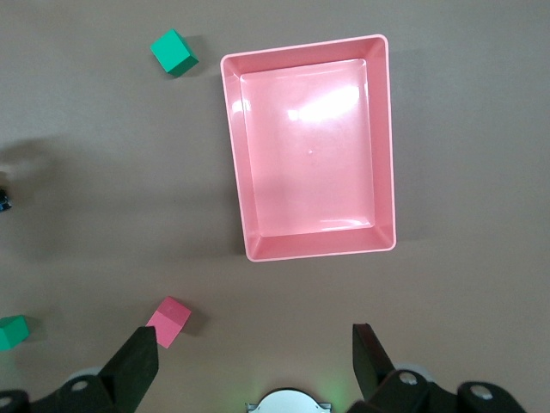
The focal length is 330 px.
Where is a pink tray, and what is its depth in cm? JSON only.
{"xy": [310, 116], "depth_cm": 57.7}
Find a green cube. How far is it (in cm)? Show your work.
Pixel: (173, 52)
Opposite edges: (160, 63), (187, 44)
Apparent span = sqrt((187 - 160)^2 + (63 - 44)^2) = 33 px
True span ≈ 5.4 cm
Distance from the camera = focal length * true span / apparent span = 330 * 5.4 / 33 = 54.0 cm
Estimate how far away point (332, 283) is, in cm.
64.8
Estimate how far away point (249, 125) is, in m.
0.589
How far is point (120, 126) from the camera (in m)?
0.602
